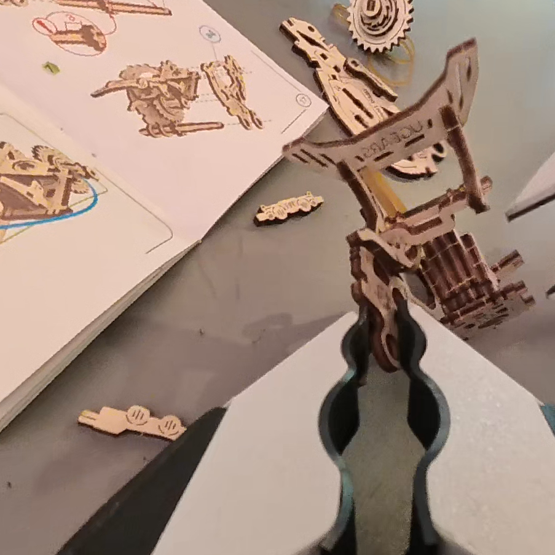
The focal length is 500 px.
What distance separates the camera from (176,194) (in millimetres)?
183

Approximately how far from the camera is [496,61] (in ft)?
1.140

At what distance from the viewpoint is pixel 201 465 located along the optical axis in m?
0.083

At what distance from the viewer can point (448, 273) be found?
0.164 metres

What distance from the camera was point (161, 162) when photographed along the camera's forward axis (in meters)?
0.185

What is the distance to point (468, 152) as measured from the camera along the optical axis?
0.137 meters

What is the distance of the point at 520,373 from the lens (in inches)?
8.22
